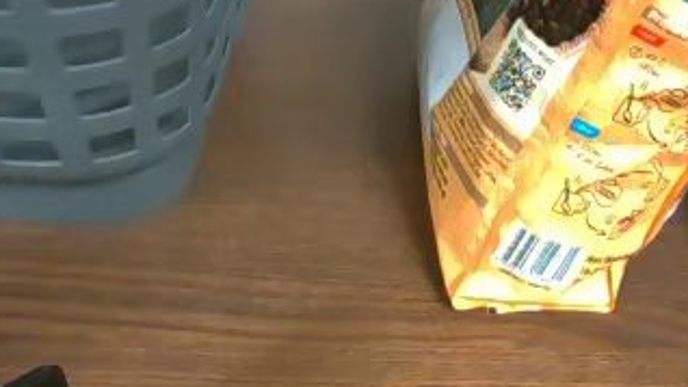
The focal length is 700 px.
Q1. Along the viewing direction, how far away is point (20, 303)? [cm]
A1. 29.0

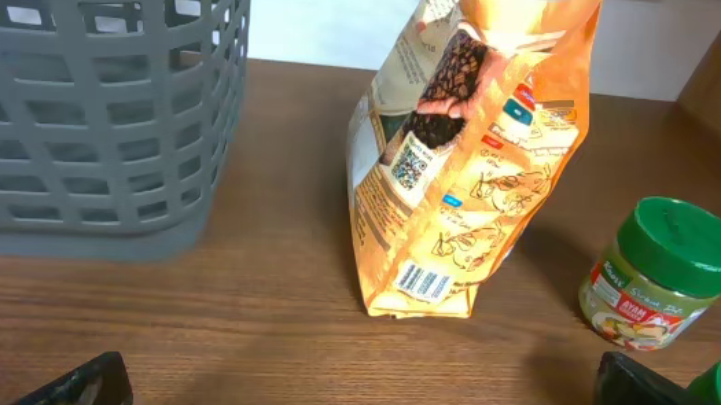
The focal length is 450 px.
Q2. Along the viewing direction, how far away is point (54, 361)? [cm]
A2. 23.9

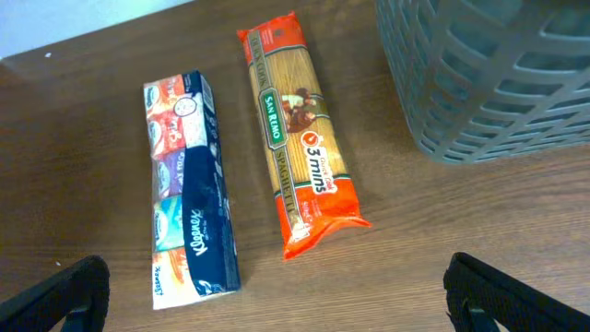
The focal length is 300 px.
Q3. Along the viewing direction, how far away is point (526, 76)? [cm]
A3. 13.2

